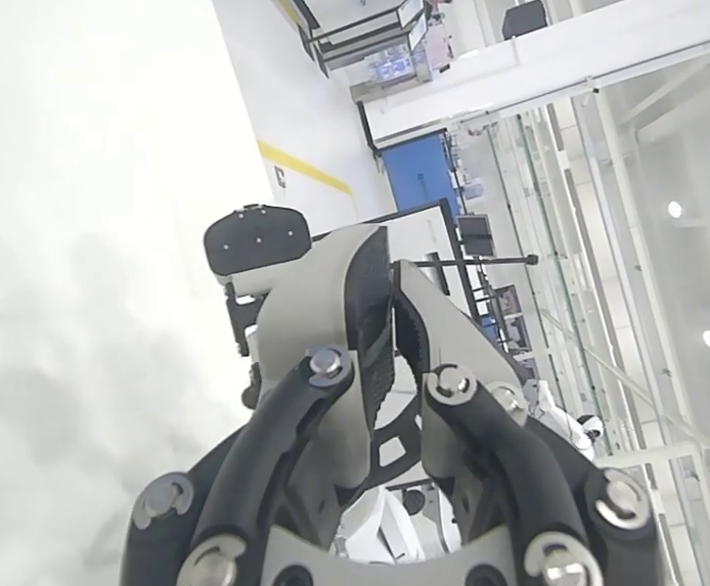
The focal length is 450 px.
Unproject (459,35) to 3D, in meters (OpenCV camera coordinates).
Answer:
(0.985, -2.411, 3.884)

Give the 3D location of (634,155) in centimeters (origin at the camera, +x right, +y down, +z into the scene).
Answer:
(258.0, -127.7, 391.1)

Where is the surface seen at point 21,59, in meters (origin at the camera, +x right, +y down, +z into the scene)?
(-0.207, -0.148, 0.277)

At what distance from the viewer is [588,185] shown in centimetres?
431.3

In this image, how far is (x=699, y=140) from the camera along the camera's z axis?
10.367 ft

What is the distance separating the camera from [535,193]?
15.017 feet

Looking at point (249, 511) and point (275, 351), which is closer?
point (249, 511)

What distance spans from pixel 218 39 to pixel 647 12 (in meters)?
3.066

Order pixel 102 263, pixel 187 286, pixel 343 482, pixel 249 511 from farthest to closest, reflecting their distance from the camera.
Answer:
pixel 187 286 > pixel 102 263 > pixel 343 482 > pixel 249 511

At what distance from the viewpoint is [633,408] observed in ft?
15.228

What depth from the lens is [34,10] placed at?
292mm

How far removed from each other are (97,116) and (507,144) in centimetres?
474.2

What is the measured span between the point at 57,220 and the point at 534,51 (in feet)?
11.032

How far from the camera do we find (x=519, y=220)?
15.367 feet

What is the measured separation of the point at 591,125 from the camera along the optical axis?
13.013 ft

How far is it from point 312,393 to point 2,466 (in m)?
0.225

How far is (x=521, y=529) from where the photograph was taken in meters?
0.066

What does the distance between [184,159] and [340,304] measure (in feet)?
1.337

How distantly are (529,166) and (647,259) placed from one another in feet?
4.620

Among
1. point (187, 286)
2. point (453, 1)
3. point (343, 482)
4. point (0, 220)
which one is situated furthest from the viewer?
point (453, 1)

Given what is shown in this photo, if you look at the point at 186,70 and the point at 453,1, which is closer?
the point at 186,70

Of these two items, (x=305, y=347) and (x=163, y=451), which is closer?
(x=305, y=347)

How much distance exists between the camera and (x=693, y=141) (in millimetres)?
3235
